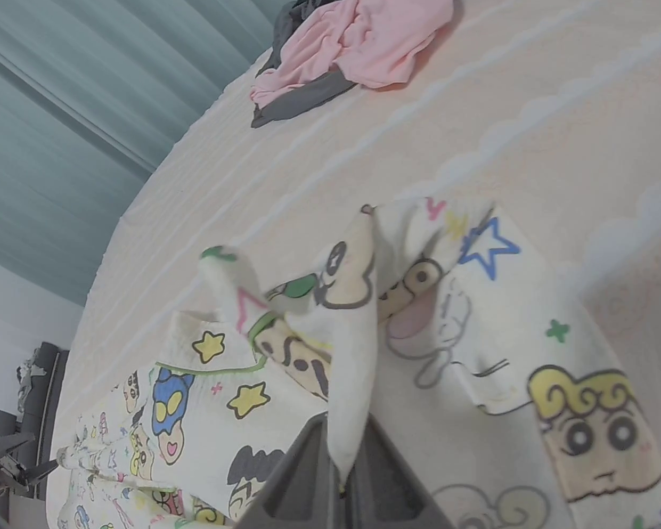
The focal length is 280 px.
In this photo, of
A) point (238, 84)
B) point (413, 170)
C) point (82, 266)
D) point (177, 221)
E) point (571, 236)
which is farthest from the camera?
point (82, 266)

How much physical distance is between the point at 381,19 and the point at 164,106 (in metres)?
1.450

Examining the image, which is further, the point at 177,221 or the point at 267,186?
the point at 177,221

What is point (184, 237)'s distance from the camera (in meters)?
0.336

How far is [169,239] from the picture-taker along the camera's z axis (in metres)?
0.384

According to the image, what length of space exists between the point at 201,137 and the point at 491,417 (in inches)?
33.02

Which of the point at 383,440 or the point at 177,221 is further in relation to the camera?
the point at 177,221

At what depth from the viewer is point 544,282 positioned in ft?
0.260

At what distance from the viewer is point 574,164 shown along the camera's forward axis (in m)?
0.091

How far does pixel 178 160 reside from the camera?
772 mm

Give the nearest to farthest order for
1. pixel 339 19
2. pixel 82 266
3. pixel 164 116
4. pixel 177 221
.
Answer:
pixel 339 19 → pixel 177 221 → pixel 164 116 → pixel 82 266

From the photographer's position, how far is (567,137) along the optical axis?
98mm

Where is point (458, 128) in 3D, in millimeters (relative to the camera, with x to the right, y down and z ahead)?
(74, -79, 142)

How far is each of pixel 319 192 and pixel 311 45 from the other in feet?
0.704

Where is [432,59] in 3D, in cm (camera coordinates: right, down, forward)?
(8.6, -17.5, 19.5)

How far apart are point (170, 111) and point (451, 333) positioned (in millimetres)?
1643

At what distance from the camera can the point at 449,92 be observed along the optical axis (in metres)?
0.162

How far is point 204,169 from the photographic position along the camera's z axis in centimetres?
45.3

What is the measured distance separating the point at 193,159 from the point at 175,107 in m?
0.961

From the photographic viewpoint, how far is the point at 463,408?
77 mm

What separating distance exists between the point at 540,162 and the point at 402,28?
187 mm

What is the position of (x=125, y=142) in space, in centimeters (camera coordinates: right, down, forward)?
(-112.9, -67.6, 123.6)

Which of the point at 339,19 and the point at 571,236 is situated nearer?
the point at 571,236
